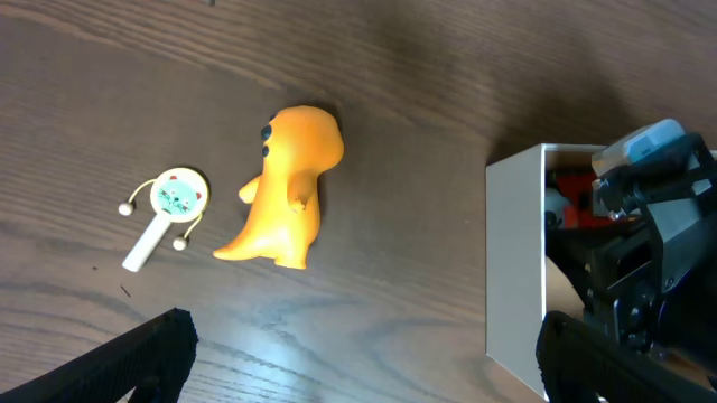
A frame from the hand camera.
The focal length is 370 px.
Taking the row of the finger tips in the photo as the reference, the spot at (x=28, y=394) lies below it.
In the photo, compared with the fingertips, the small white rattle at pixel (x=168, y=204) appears higher.
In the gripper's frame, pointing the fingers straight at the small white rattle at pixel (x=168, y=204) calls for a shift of 18cm left and 7cm down.
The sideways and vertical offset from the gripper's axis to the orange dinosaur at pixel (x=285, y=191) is 6cm left and 5cm down.
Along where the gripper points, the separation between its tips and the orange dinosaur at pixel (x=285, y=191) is 19cm.
